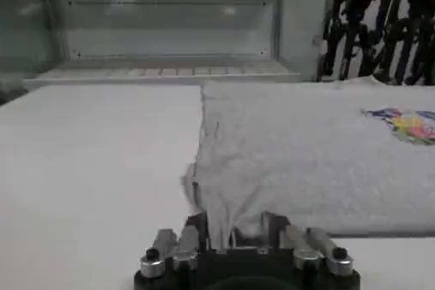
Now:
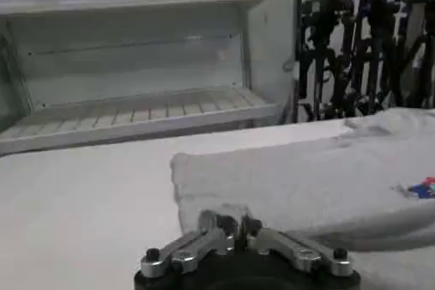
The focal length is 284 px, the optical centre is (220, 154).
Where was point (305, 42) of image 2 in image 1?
[339, 16]
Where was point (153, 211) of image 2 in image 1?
[176, 132]
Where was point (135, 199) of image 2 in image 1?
[162, 124]
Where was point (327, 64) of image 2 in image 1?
[357, 39]
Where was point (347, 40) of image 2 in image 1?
[381, 14]
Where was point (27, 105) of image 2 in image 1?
[64, 54]
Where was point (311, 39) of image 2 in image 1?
[344, 13]
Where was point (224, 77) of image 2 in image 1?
[252, 45]
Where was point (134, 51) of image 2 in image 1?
[168, 10]
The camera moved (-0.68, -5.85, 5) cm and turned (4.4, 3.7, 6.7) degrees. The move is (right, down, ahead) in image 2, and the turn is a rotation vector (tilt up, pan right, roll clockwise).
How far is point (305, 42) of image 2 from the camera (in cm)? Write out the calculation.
In image 1: (339, 16)
Lens distortion: small
Without the rotation = (339, 16) rotated by (-4.4, -3.7, -6.7) degrees = (300, 34)
Disparity in y = 34 − 42 = -8 px, too small to triangulate
Estimated depth ≈ 113.2 cm
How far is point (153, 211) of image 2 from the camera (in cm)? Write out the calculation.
In image 1: (176, 132)
Lens distortion: small
Without the rotation = (176, 132) rotated by (-4.4, -3.7, -6.7) degrees = (156, 160)
Disparity in y = 160 − 211 = -51 px
Pixels from centre = 160 − 154 = 6 px
Depth = (focal length × move down − pixels from centre × move ahead) / disparity = (284 × (-5.85) − 6 × 5) / (-51) = (-1661.4 − 30) / (-51) = -1691.4 / (-51) = 33.2 cm
